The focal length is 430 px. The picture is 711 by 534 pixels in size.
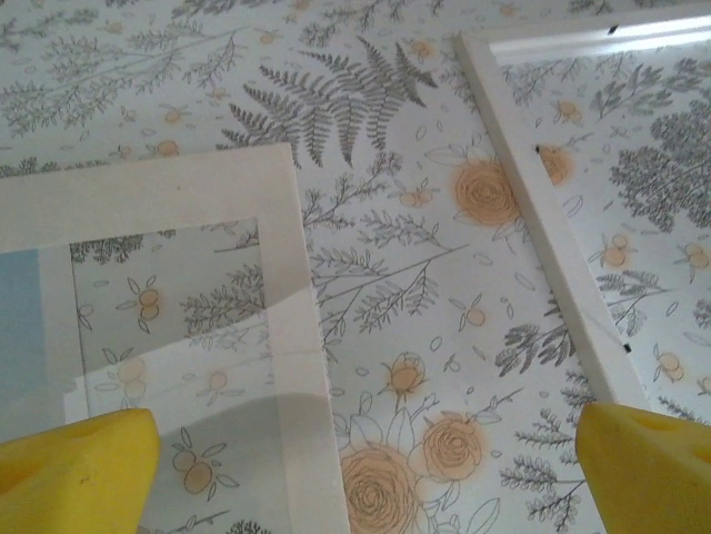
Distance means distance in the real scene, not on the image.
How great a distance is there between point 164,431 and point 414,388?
11.8cm

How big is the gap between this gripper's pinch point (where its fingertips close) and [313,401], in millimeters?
118

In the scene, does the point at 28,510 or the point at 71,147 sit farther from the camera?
the point at 71,147

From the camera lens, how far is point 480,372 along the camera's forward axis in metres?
0.213

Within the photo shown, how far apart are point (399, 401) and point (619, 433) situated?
0.440ft

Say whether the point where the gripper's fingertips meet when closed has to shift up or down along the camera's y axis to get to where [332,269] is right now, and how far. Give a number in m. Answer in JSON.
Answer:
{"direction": "up", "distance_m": 0.033}

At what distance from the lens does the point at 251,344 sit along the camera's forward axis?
0.215 metres

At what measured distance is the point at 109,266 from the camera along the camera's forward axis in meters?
0.230

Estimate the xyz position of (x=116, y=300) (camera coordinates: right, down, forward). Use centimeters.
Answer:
(-12.6, 1.7, 22.2)

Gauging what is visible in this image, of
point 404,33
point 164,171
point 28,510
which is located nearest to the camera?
point 28,510

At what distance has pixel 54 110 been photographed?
27.1cm

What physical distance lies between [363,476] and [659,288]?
0.185 metres

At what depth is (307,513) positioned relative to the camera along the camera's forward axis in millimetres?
186

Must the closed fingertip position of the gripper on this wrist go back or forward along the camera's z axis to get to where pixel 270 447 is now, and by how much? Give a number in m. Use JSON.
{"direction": "forward", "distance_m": 0.103}

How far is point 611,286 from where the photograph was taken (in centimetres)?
23.3

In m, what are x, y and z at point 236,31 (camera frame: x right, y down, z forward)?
(-0.087, -0.166, 0.303)

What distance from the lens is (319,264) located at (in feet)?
0.766

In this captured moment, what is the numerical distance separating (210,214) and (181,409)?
106mm

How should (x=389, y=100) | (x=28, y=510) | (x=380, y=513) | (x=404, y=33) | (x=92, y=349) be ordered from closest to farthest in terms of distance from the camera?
(x=28, y=510)
(x=380, y=513)
(x=92, y=349)
(x=389, y=100)
(x=404, y=33)

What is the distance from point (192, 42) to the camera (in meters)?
0.297

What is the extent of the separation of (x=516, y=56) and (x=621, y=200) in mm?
125

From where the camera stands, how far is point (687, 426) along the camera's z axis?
0.252 feet

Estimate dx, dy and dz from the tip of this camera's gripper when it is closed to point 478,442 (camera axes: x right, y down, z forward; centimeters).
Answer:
(5.3, 4.6, 10.6)

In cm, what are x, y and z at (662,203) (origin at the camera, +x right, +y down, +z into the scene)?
(18.1, -3.9, 25.5)

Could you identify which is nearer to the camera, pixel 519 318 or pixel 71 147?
pixel 519 318

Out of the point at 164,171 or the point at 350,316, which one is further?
the point at 164,171

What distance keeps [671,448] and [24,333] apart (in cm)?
26.1
